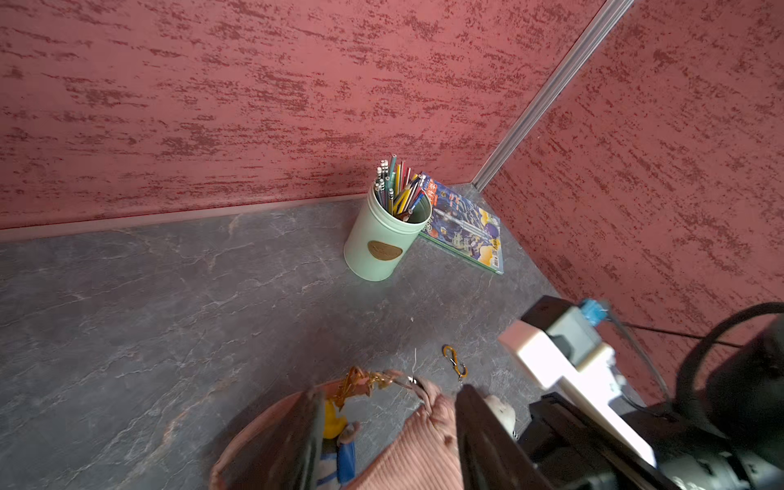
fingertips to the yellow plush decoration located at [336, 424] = 28cm
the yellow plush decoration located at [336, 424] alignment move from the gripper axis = left by 6cm, down by 24cm
